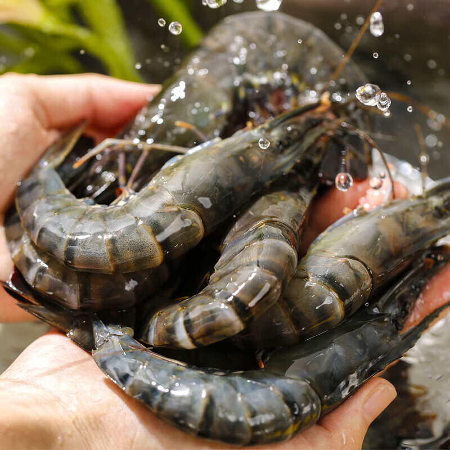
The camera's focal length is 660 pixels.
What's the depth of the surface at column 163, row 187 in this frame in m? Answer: about 0.219 m
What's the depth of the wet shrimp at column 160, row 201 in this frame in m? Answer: about 0.215 m
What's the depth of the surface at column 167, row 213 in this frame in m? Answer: about 0.212 m
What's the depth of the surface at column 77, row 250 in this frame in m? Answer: about 0.210 m
